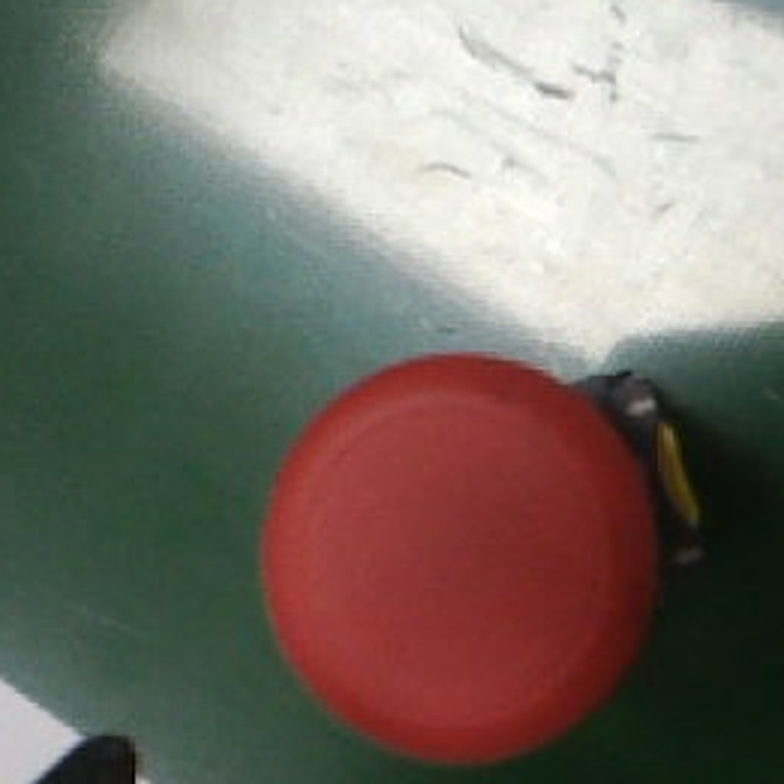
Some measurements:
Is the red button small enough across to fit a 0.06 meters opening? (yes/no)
yes
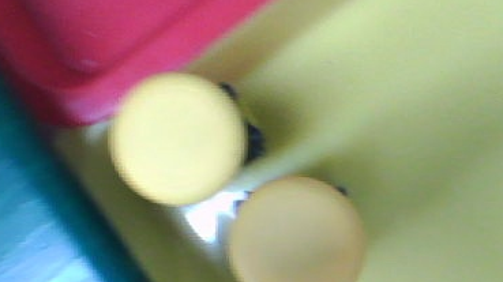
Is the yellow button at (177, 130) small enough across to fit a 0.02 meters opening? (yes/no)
no
